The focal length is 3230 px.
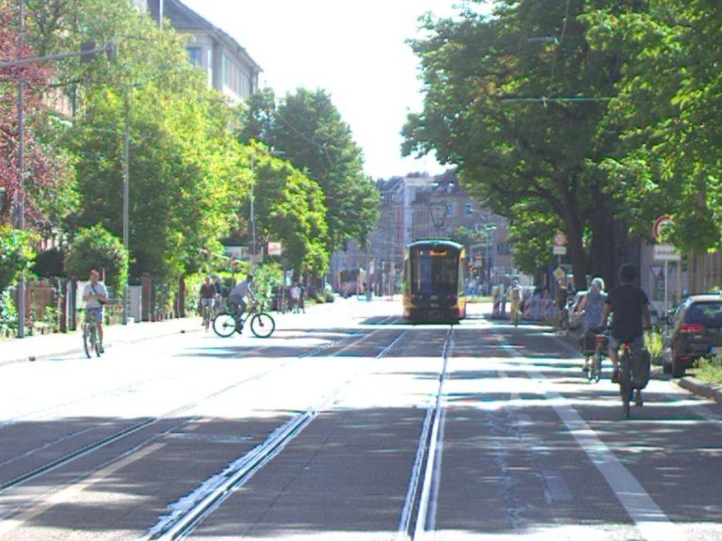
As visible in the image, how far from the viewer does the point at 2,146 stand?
78615 millimetres

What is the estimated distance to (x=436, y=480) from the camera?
2467cm

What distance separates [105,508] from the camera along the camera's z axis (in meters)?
21.1

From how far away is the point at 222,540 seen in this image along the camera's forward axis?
750 inches

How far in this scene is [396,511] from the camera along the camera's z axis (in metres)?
21.0

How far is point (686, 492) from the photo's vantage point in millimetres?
24125

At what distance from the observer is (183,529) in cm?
1981
